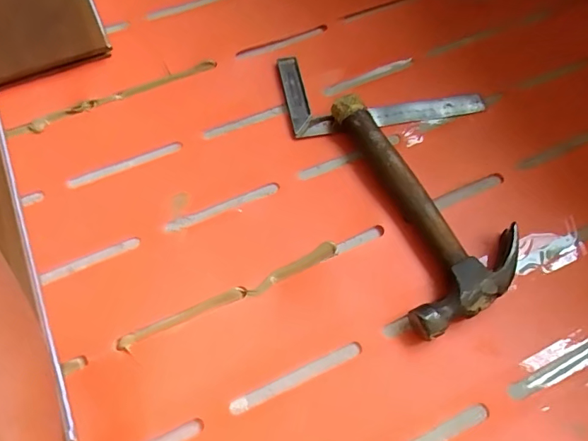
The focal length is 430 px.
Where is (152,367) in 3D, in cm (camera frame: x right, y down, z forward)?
(-13.3, 13.8, 40.8)

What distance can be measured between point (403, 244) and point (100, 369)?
1.077 ft

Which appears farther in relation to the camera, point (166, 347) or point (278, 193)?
point (278, 193)

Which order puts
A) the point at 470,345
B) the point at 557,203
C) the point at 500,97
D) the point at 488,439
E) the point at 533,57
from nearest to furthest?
the point at 488,439 → the point at 470,345 → the point at 557,203 → the point at 500,97 → the point at 533,57

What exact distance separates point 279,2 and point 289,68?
6.30 inches

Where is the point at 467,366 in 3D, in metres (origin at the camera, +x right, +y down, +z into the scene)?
(0.168, 0.141, 0.420)

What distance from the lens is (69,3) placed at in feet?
1.98

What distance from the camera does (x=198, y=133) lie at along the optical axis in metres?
0.53

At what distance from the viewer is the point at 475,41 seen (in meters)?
0.58

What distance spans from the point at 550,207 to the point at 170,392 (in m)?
0.44

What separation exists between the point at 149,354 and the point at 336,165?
0.28 metres

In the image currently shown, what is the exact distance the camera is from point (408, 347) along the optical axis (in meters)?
0.43

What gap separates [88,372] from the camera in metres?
0.41

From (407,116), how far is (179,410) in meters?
0.41

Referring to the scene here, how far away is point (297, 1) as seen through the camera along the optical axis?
617 millimetres

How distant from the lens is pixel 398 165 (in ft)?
1.55

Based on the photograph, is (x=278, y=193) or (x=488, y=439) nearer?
(x=488, y=439)

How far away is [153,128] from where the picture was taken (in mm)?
527

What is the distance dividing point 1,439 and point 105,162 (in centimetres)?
34.3

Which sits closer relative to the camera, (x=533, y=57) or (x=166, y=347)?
(x=166, y=347)

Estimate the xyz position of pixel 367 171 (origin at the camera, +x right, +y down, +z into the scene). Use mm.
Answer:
(82, -55, 484)

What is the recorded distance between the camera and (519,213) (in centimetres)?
47.8

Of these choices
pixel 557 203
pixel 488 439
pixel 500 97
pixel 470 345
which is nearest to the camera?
pixel 488 439
